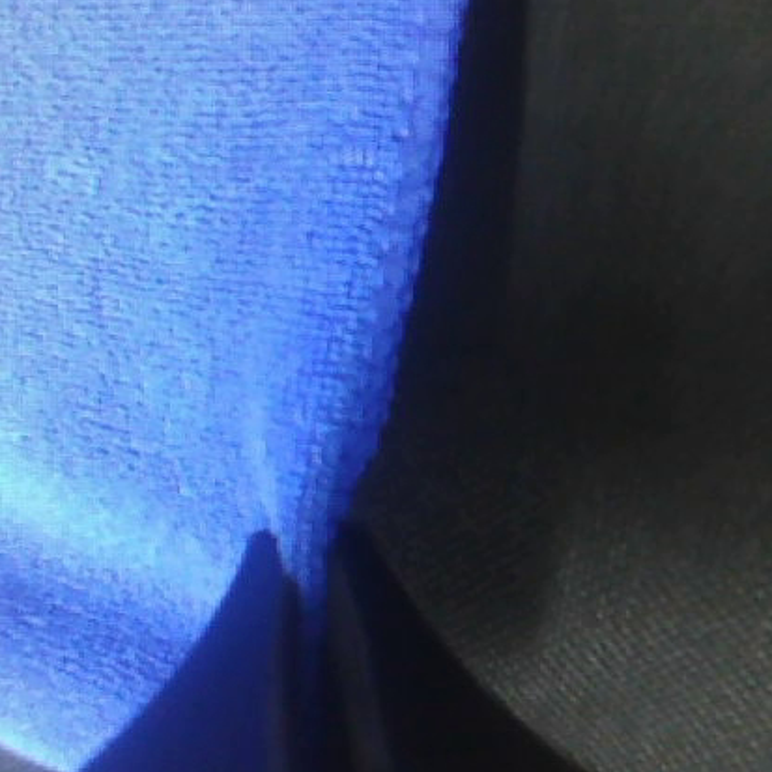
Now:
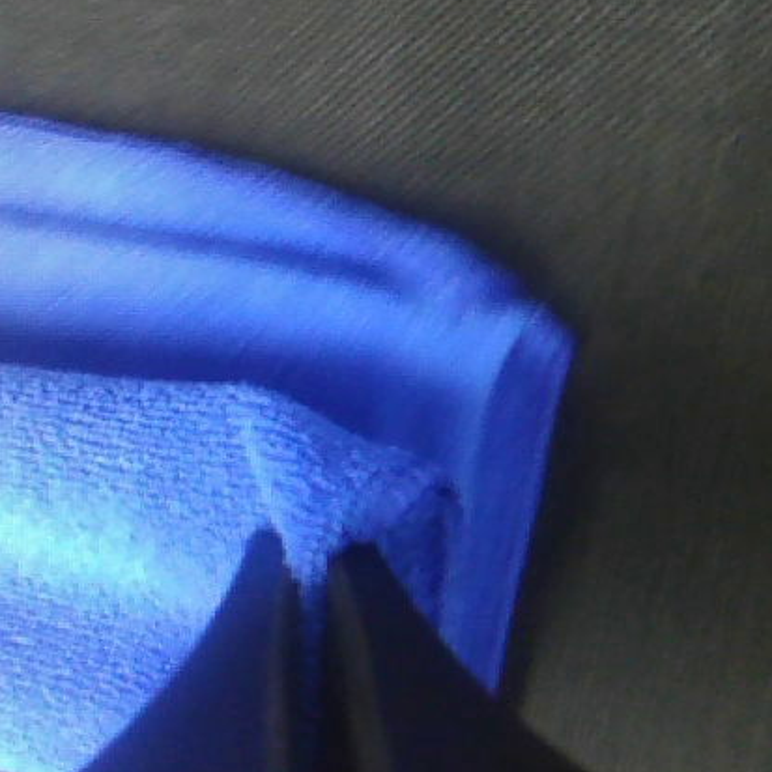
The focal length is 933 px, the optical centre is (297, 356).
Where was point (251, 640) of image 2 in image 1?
on the gripper
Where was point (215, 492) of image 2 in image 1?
moved
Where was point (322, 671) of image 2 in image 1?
on the gripper
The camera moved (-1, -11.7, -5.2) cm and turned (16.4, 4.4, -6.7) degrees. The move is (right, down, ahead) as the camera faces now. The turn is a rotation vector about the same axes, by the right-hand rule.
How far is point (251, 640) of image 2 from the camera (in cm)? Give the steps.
In image 1: it moves with the camera, so can't triangulate
Estimated depth: about 8.8 cm
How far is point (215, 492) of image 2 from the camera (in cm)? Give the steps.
In image 1: it moved, so can't triangulate
Estimated depth: about 14.5 cm
